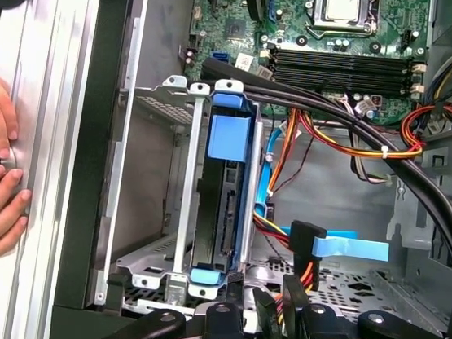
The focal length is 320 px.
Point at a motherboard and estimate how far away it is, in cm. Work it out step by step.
Position in the image: (335, 28)
Endpoints: (193, 19), (426, 45)
Span in pixels = √((426 - 193)² + (45 - 19)²) = 234 px
True span ≈ 24.6 cm
Depth = focal length × true span / span in pixels = 320 × 24.6 / 234 = 33.6 cm
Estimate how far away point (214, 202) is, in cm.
19.6
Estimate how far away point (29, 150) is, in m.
0.384
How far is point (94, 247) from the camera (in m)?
0.185
